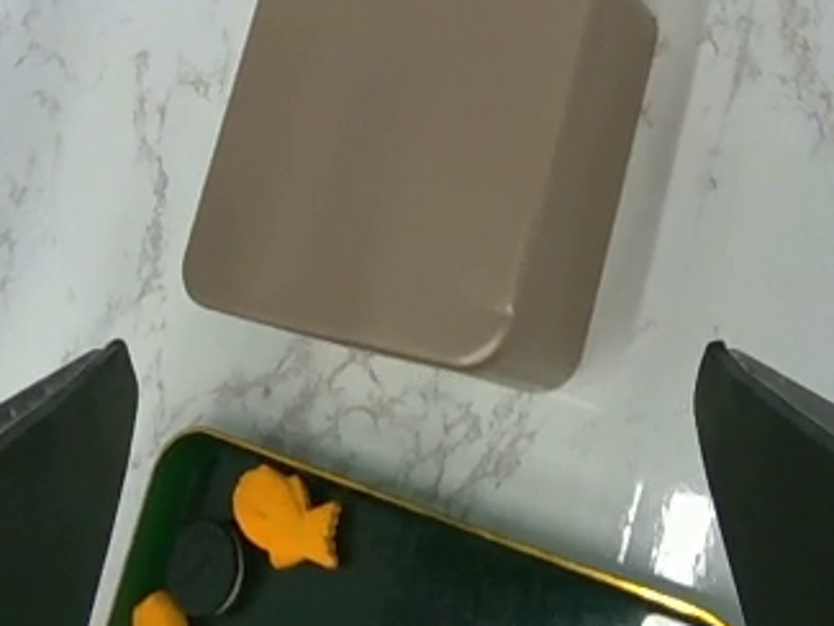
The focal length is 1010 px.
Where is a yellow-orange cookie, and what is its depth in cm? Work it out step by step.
Position in the image: (278, 516)
Edges: (287, 475), (287, 565)
Apparent size = 565 - 475 = 90 px
Real size ~ 4.0 cm
Depth = focal length * real size / apparent size = 1010 * 4.0 / 90 = 44.9 cm
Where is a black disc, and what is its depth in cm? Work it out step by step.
Position in the image: (204, 573)
Edges: (205, 522), (205, 614)
Apparent size = 614 - 522 = 92 px
Real size ~ 4.3 cm
Depth = focal length * real size / apparent size = 1010 * 4.3 / 92 = 47.2 cm
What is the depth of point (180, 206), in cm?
58.9
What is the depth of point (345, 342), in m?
0.412
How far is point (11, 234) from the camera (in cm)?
67.5
